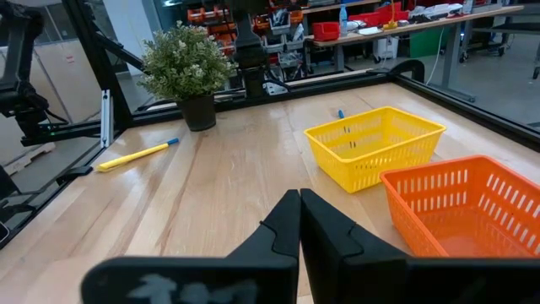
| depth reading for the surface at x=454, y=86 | 3.00m. |
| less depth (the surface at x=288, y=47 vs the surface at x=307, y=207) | The surface at x=307, y=207. |
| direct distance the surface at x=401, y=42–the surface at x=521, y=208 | 5.04m. |
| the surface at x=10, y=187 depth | 2.30m. |
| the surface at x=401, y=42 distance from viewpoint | 4.49m. |
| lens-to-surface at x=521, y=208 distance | 0.24m. |
